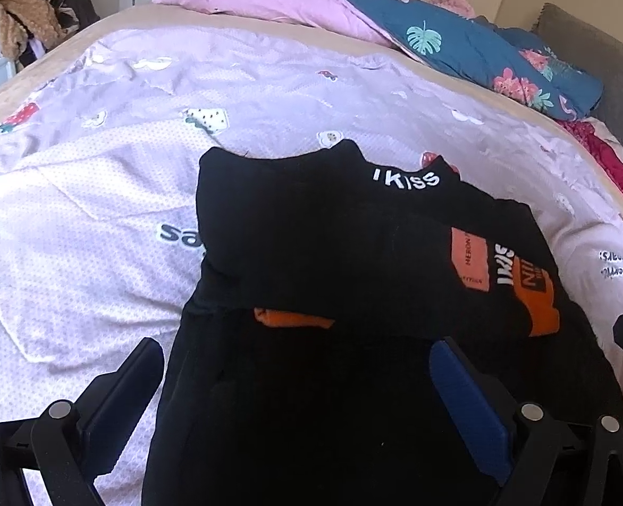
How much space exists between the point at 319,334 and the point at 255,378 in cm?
5.2

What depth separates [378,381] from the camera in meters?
0.191

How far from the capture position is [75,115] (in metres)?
0.310

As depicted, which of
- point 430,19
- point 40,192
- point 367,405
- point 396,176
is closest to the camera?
point 367,405

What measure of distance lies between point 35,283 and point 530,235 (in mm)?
501

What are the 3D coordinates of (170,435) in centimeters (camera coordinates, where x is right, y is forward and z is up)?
(-7.0, 13.6, -9.3)

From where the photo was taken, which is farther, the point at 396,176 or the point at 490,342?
the point at 396,176

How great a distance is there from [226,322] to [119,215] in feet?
0.468

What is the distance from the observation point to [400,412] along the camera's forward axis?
0.179 meters

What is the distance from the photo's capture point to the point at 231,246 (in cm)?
23.1

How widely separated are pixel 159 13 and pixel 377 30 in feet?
2.411

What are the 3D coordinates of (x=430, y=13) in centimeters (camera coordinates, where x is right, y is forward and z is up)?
(39.9, 80.2, 77.3)

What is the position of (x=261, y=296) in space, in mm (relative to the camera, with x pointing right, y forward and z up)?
(-31, 205, -28)

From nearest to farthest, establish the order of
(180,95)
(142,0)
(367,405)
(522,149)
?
(367,405)
(180,95)
(522,149)
(142,0)

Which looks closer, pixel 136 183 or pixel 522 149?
pixel 136 183

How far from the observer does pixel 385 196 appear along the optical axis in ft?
1.059

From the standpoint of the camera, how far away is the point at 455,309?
0.243 metres

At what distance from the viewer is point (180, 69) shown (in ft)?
1.409

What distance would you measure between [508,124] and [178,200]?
2.339 feet

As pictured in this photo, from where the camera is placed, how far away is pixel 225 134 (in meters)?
0.338

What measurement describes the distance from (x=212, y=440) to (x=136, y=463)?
0.050m

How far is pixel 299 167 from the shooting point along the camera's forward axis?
317 mm

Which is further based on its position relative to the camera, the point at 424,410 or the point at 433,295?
the point at 433,295
